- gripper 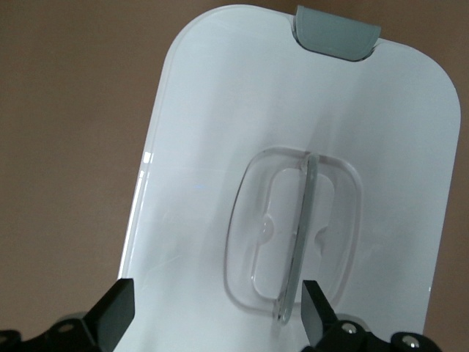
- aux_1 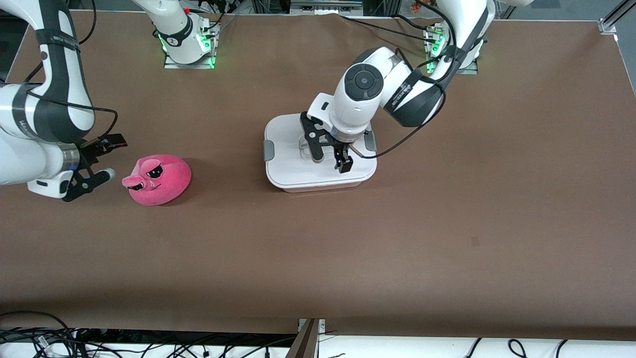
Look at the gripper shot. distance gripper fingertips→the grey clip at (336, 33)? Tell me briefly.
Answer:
The distance separating the grey clip at (336, 33) from the fingertips is 20.8 cm.
